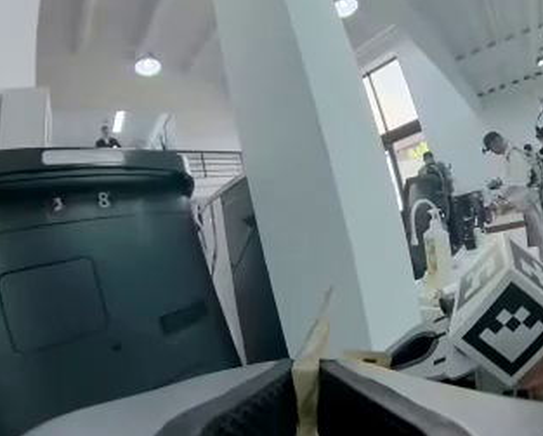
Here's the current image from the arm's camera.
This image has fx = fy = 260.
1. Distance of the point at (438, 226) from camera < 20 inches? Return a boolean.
false
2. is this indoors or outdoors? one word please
indoors
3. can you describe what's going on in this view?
the gripper is holding a thin tan strip of something in a bright room with white walls and a tall white pillar in the middle. a big dark green bin stands on the left, and on the right there's a pump bottle and a cube with black and white markers. a few people are in the background, including one in a cap on the right.
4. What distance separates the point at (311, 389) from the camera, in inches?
~3.6 inches
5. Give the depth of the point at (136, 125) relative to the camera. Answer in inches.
~193.3 inches
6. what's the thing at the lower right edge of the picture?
a white cube with black square marker patterns
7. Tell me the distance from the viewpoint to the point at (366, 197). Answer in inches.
~17.5 inches
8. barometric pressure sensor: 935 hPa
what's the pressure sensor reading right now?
935 hPa
